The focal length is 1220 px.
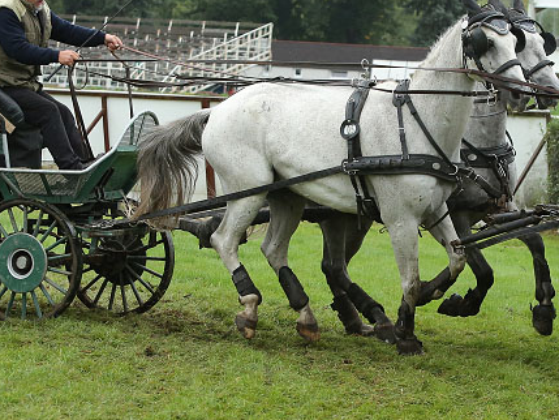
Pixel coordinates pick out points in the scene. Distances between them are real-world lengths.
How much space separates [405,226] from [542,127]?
10320 millimetres

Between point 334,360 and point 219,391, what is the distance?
1.32 metres

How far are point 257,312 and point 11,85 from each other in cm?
252

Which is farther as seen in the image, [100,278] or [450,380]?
[100,278]

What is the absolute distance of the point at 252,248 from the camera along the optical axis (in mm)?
14212

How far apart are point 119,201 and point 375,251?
5738 millimetres

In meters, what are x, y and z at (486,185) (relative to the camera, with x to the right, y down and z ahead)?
(1.53, -0.18, 8.90)

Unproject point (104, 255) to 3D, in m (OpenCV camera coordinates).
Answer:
(-1.35, 0.35, 9.61)

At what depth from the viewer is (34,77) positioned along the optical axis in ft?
31.0

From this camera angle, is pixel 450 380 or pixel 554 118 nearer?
pixel 450 380

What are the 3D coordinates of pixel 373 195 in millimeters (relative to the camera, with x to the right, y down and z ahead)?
(655, -105, 8475)

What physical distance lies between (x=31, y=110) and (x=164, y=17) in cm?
4959

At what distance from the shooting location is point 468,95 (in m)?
8.16

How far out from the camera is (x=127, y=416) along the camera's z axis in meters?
6.88

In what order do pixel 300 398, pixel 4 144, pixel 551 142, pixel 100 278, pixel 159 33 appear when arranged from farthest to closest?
pixel 159 33 → pixel 551 142 → pixel 100 278 → pixel 4 144 → pixel 300 398

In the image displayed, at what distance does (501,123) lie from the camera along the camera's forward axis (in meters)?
8.95

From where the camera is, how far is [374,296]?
11.4 m

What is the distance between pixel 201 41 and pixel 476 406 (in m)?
36.3

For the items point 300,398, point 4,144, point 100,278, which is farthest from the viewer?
point 100,278

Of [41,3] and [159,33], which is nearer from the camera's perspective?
[41,3]

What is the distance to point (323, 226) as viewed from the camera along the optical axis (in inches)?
386

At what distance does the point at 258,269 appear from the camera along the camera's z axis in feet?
41.6

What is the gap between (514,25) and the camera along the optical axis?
8064mm
